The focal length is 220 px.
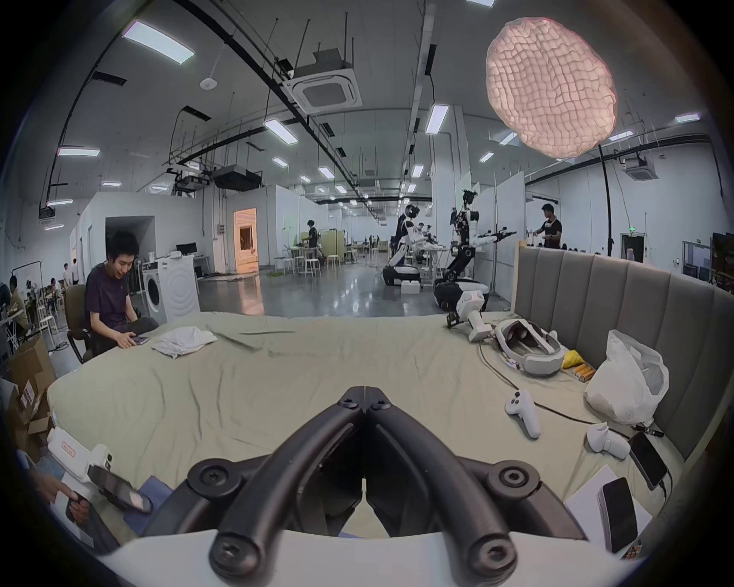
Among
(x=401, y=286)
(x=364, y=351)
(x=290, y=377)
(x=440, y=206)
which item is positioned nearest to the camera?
(x=290, y=377)

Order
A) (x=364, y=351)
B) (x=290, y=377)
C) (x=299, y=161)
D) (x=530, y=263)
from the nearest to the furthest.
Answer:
(x=290, y=377), (x=364, y=351), (x=530, y=263), (x=299, y=161)

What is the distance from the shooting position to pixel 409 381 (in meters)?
0.54

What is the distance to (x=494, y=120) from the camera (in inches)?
171.17

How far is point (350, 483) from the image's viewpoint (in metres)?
0.07

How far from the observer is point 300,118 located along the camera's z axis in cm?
337.6

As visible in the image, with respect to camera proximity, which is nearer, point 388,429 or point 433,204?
point 388,429

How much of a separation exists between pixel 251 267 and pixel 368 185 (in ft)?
16.50

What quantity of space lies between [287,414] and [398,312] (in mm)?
2301

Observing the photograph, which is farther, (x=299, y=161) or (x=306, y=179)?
(x=306, y=179)

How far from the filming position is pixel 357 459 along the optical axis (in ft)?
0.26

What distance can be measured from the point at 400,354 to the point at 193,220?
818.0 centimetres

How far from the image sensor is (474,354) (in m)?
0.65

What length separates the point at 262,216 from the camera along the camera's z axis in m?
6.49

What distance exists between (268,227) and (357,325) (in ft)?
22.55

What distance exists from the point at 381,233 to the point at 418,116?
391.1cm

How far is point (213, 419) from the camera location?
354mm

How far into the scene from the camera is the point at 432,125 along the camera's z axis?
140.09 inches

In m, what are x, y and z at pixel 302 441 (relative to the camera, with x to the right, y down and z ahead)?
(-0.022, 0.049, 0.060)

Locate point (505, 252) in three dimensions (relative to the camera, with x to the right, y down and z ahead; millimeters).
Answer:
(2025, -613, 2731)

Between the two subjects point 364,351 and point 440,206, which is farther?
point 440,206

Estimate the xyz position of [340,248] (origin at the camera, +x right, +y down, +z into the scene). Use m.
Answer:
(-0.869, -1.444, 6.783)

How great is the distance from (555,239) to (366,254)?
528.8 centimetres
